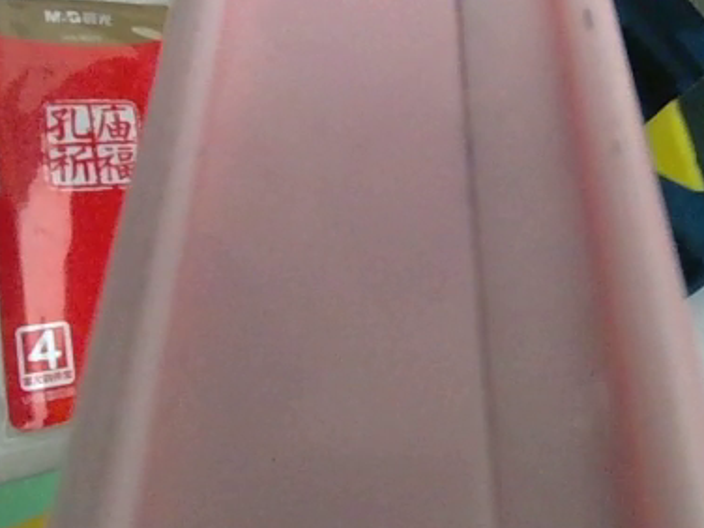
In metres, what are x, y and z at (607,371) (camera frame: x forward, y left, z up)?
(0.063, -0.022, -0.009)

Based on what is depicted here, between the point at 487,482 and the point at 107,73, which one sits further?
the point at 107,73

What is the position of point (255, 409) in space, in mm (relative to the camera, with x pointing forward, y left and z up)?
(63, 8, -12)

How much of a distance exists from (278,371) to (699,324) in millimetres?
418

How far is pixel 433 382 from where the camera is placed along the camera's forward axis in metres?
0.065

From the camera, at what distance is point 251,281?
67 millimetres

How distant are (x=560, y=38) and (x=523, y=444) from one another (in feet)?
0.142

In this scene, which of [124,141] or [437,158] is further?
[124,141]

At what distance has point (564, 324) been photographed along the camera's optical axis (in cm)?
6.6

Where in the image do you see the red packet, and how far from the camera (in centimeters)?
(57,263), 27.0 centimeters

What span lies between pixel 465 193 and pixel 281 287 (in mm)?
21

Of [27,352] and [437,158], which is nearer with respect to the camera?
[437,158]

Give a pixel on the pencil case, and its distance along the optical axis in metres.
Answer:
(392, 225), 0.071 metres

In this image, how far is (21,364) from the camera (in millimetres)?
261

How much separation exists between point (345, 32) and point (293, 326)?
0.112 ft

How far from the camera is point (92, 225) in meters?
0.277

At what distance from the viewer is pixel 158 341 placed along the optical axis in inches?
2.48

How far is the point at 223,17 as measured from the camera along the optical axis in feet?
0.254

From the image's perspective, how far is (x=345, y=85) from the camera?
0.252ft
